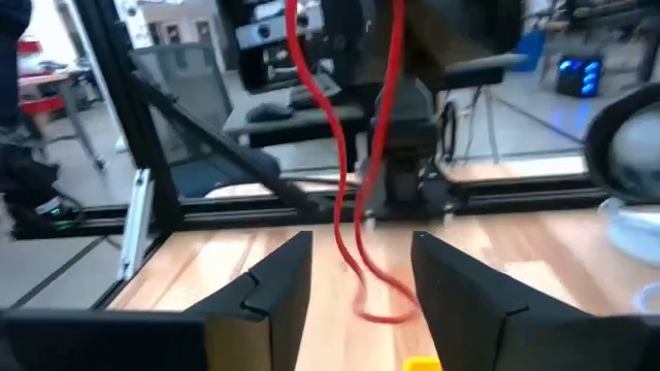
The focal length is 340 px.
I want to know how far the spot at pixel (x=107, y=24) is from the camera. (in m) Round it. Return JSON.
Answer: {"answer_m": 0.40}
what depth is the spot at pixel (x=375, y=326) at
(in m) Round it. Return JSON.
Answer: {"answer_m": 0.32}
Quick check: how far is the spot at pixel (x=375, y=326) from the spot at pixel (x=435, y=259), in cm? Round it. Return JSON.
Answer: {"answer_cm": 26}
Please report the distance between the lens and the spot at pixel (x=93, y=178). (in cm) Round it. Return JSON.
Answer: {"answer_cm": 307}
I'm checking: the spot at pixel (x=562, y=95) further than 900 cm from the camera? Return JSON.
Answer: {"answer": false}
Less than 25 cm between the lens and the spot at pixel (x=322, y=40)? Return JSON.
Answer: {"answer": true}
